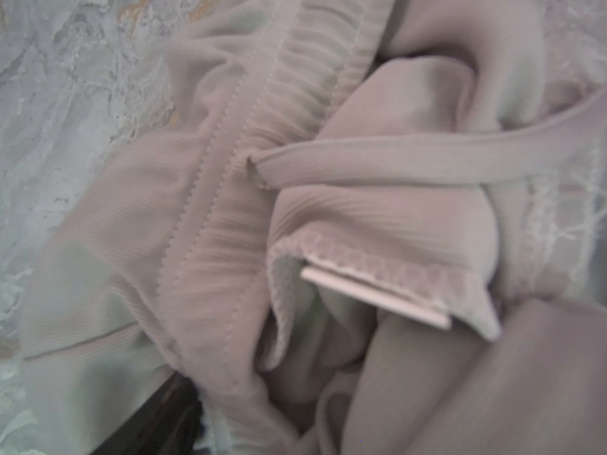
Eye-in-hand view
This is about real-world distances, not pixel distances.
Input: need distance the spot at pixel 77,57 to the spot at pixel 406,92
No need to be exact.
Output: 15 cm.
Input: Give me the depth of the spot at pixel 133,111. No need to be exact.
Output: 12 cm.
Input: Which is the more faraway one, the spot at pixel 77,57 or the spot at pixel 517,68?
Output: The spot at pixel 77,57.
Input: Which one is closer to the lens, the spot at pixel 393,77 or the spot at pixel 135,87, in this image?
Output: The spot at pixel 393,77.
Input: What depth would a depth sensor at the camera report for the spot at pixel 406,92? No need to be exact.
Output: 7 cm.
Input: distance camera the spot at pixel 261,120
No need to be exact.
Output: 8 cm.
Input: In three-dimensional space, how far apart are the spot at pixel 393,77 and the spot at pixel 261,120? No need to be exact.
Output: 4 cm.
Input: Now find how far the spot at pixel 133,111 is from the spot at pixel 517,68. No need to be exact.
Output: 15 cm.
